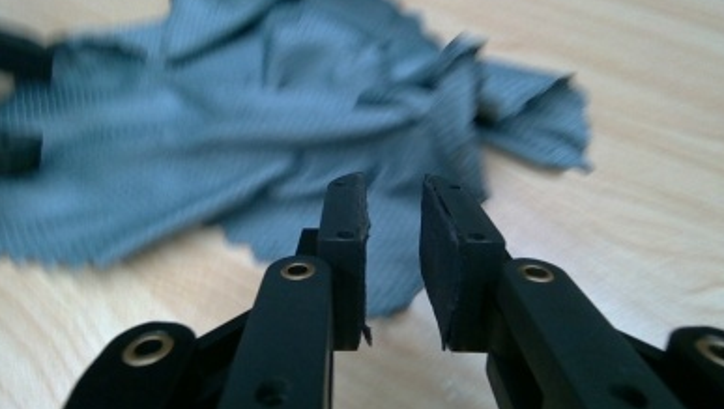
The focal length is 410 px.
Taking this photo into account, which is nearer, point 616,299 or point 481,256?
point 481,256

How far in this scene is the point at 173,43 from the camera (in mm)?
192

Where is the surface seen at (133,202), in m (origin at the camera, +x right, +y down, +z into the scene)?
(-0.090, -0.001, 0.160)

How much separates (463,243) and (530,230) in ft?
0.275

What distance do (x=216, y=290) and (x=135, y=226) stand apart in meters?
0.042

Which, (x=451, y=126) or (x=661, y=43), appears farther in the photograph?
(x=661, y=43)

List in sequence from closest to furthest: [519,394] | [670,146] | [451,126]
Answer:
[519,394]
[451,126]
[670,146]

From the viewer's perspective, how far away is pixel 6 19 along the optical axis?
0.733ft

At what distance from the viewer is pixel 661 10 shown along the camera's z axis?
19.6 cm

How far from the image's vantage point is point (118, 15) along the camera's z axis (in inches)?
8.65

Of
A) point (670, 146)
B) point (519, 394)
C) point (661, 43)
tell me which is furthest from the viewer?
point (661, 43)

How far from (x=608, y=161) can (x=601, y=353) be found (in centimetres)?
12.9

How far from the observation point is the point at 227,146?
163 millimetres

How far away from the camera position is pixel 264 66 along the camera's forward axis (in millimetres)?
189

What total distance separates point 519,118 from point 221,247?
128mm

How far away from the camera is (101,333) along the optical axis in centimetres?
13.7

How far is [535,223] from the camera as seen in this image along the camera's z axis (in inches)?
5.78

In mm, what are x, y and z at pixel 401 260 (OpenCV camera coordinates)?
(13, 18, 134)

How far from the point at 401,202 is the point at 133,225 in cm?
10.2

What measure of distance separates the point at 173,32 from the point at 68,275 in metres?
0.120

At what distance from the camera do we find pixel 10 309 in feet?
0.470

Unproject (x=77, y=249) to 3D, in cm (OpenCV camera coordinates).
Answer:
(-10.7, 1.7, 15.2)

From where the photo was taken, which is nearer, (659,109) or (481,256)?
(481,256)
